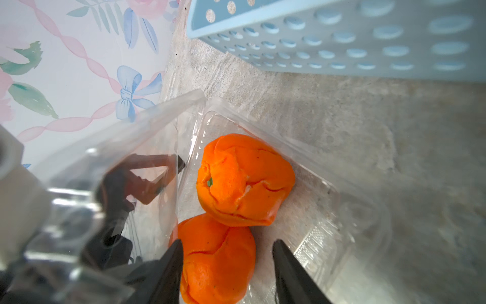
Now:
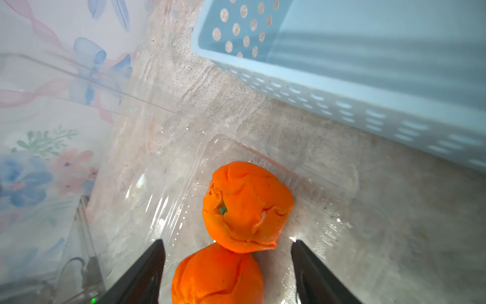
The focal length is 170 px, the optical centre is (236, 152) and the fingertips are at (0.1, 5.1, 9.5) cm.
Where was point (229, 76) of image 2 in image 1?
[239, 64]
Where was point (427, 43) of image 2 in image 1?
out of view
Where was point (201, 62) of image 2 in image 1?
[214, 60]
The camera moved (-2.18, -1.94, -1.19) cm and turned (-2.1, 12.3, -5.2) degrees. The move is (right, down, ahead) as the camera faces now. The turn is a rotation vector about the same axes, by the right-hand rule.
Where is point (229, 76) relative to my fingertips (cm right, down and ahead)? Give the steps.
In image 1: (239, 64)
Lens distortion: small
Corrected for the turn = (239, 64) rotated by (2.1, -12.3, 5.2) degrees = (210, 54)
Shift in y = 54 - 76 = -22 px
Pixels from centre = 54 - 152 = -98 px
Depth = (focal length * move down - pixels from centre * move ahead) / shift = (170 * (-1.94) - (-98) * (-1.19)) / (-22) = (-329.8 - 116.62) / (-22) = -446.42 / (-22) = 20.3 cm
Right of the camera ~ -0.8 cm
Down from the camera ~ -8.4 cm
Offset = (right, down, depth) - fingertips = (-0.8, -8.4, 20.3) - (0.1, 5.1, 9.5) = (-0.9, -13.5, 10.8) cm
Between the fingers? no
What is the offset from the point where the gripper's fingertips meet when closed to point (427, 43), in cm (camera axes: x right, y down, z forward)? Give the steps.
In image 1: out of view, so can't triangulate
Estimated depth ~ 10.6 cm
Right of the camera ~ 11.9 cm
Down from the camera ~ -6.3 cm
Offset = (right, down, depth) - fingertips = (11.9, -6.3, 10.6) - (0.1, 5.1, 9.5) = (11.8, -11.4, 1.1) cm
Between the fingers? no
